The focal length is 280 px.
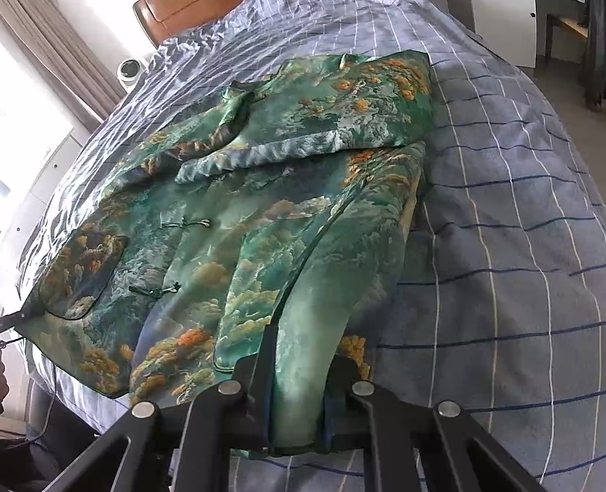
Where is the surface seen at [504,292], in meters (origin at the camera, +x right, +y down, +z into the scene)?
(0.152, 0.033, 0.171)

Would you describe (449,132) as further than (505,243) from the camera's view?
Yes

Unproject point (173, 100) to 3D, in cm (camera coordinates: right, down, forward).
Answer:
(-38.1, -43.9, 69.8)

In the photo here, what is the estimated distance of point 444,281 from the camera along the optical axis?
7.71 inches

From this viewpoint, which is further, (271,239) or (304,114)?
(304,114)

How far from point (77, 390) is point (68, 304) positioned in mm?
151

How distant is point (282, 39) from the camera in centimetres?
71.8

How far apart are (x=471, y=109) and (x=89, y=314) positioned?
0.546 metres

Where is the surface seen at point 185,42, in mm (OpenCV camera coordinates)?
(-661, -1182, 1203)

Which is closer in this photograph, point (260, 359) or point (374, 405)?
point (374, 405)

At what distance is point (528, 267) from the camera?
17.5cm

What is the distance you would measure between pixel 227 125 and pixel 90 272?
29.2cm

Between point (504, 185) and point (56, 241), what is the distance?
943 mm

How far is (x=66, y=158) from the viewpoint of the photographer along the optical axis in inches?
64.88

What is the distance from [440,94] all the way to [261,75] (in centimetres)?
41.5

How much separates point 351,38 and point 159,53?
1.359 meters

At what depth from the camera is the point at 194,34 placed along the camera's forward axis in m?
1.220

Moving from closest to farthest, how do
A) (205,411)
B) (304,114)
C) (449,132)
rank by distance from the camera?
(205,411) < (449,132) < (304,114)

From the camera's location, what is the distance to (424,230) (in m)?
0.225

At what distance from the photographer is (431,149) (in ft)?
0.881

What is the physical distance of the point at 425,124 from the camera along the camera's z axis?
0.907 ft

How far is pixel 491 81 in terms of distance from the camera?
288 mm

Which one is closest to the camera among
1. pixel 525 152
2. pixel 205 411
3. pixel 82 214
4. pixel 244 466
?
pixel 205 411
